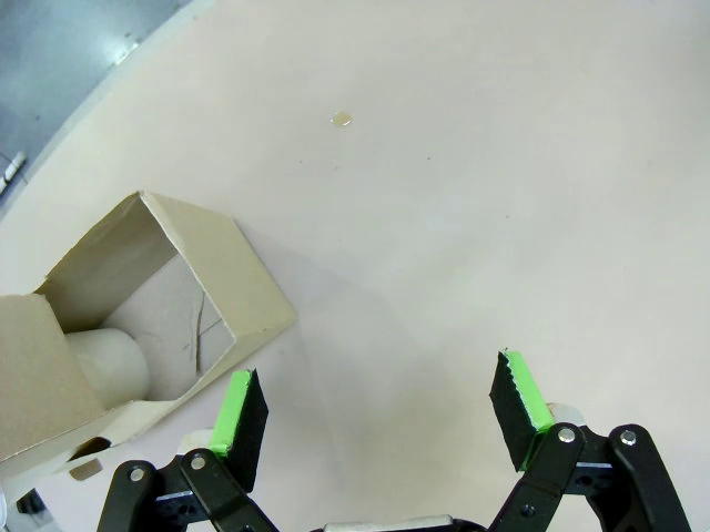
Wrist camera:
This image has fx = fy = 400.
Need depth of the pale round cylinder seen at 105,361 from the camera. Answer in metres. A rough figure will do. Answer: ~0.22 m
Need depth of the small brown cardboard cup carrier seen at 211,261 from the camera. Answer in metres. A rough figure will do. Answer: ~0.18 m
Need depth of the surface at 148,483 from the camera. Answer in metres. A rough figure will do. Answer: ~0.08 m
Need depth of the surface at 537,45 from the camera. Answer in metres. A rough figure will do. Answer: ~0.23 m
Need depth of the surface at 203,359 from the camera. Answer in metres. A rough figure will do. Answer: ~0.26 m
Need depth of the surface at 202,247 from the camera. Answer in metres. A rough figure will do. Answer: ~0.18 m
